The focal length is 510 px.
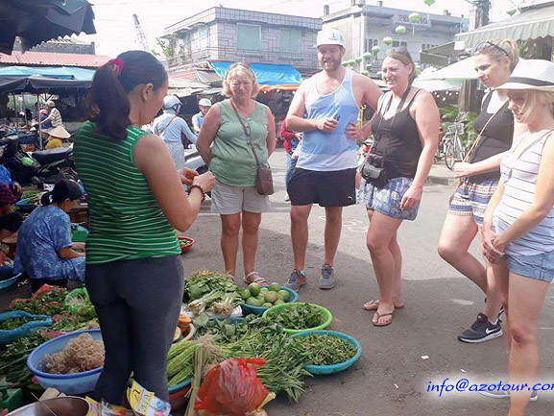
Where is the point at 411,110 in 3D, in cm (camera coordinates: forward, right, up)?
(385, 102, 74)

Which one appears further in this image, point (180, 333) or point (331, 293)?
point (331, 293)

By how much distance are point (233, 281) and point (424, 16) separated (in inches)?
1770

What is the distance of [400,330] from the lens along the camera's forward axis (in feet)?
13.5

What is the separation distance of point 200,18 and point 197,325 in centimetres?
3816

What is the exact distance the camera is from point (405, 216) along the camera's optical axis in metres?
3.97

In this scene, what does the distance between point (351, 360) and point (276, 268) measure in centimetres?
249

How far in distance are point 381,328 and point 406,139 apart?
1.53 m

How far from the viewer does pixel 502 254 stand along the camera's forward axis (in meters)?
2.64

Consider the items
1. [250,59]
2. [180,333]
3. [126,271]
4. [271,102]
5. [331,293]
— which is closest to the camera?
[126,271]

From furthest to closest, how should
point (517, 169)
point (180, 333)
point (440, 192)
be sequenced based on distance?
point (440, 192) → point (180, 333) → point (517, 169)

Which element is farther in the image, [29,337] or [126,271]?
[29,337]

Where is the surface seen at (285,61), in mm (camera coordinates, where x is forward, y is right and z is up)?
(38651, 661, 11029)

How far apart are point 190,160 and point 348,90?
641 centimetres

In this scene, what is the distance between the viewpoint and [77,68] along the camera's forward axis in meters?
16.2

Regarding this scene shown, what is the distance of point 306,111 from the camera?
4.80 metres

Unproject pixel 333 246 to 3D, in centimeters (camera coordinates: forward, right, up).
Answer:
(497, 55, -37)

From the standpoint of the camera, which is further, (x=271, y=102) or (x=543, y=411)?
(x=271, y=102)

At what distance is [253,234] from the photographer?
499cm

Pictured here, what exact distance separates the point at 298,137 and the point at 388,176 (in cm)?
519

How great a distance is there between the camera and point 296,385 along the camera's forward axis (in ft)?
10.4

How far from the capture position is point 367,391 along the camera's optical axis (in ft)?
10.7

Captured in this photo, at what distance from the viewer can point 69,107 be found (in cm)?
2395
